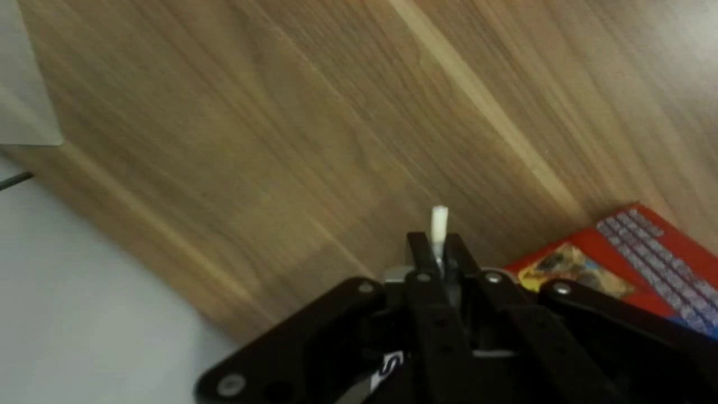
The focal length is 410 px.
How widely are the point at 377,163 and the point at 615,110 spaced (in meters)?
0.16

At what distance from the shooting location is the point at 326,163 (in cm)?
31.8

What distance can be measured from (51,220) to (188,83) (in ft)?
0.62

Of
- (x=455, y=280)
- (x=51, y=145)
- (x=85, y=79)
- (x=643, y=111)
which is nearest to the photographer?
(x=455, y=280)

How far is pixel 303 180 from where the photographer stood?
327 millimetres

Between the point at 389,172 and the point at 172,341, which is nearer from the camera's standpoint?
the point at 389,172

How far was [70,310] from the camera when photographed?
33.7 cm

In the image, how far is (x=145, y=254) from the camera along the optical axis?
0.38 metres

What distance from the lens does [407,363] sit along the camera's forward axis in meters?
0.10

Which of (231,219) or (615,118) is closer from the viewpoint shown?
(615,118)

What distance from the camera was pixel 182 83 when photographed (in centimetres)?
30.6

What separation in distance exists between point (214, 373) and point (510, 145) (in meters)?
0.26

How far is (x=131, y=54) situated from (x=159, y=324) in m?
0.24

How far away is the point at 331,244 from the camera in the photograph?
349 millimetres

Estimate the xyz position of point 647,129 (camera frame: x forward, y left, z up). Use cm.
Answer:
(27.5, -19.2, 5.0)

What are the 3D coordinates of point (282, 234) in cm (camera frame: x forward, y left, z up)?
(35.2, 6.7, -2.6)

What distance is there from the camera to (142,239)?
1.229ft
